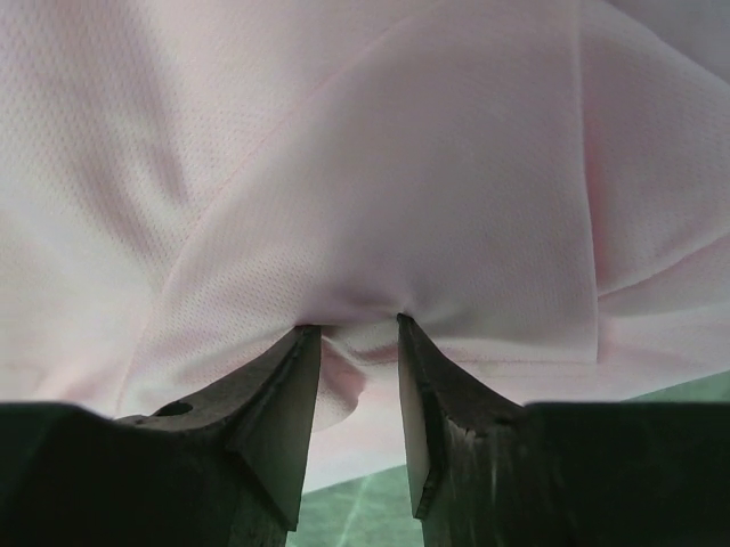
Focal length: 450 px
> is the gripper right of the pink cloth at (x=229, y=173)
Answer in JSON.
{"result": true}
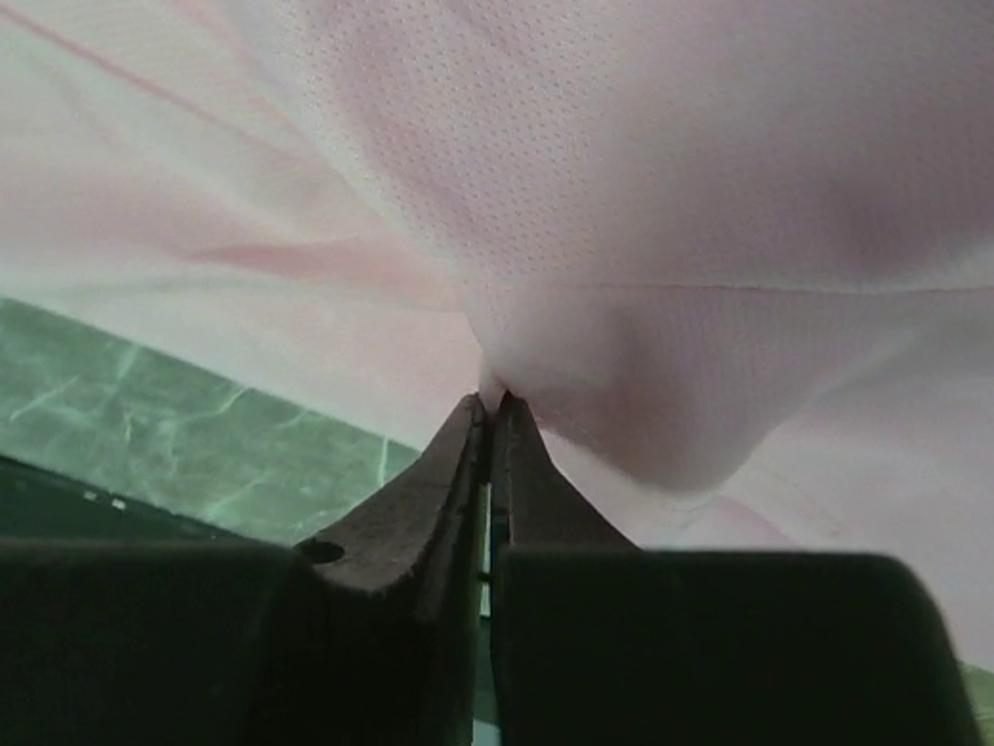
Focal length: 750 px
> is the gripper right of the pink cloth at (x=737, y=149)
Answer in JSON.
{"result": false}
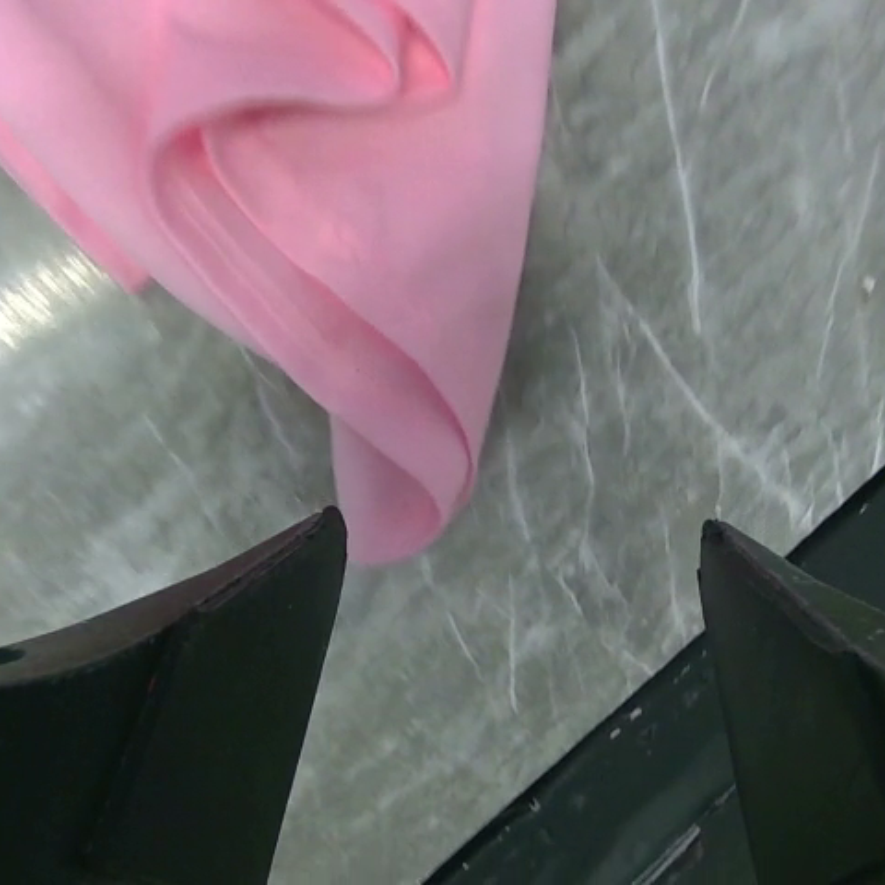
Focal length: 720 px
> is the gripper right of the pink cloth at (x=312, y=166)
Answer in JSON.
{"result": true}
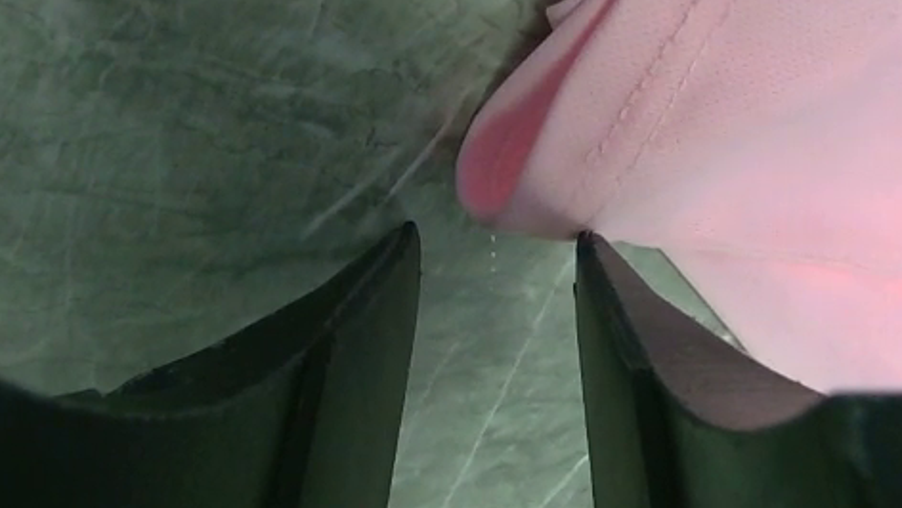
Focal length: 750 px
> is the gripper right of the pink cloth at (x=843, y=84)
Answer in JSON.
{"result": false}
